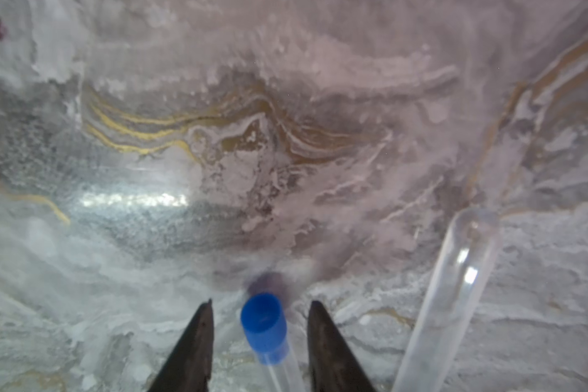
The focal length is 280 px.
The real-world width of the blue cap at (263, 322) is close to 1.4 cm.
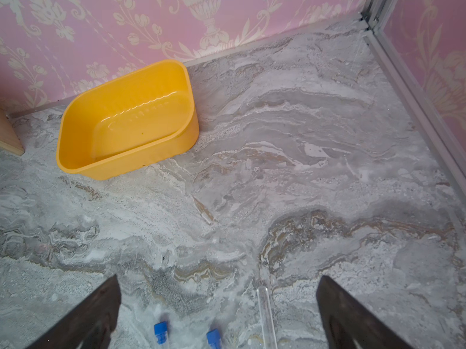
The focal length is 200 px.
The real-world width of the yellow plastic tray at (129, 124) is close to 16.9 cm.
